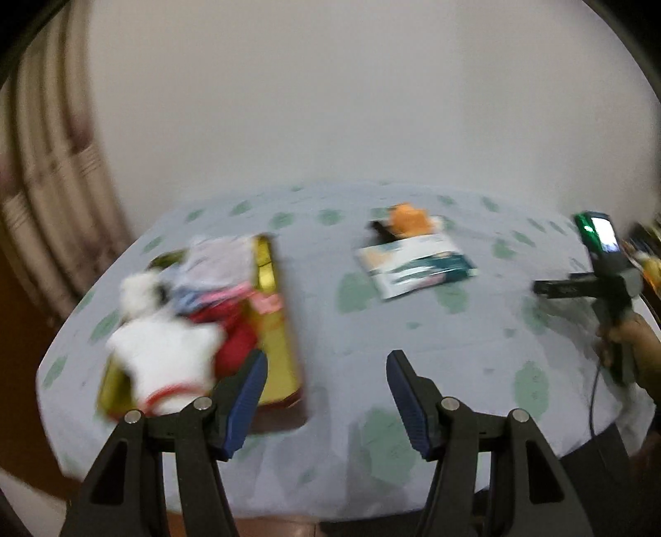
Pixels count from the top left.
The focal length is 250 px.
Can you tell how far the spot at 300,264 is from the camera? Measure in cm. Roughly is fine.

Approx. 35 cm.

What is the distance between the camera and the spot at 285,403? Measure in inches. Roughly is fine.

Approx. 6 in.

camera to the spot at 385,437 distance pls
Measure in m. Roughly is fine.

Approx. 0.16 m.

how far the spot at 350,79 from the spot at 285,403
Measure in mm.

Approx. 582 mm.

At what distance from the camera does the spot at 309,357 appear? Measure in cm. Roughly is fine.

Approx. 23 cm.

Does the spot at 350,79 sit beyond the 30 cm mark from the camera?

Yes.

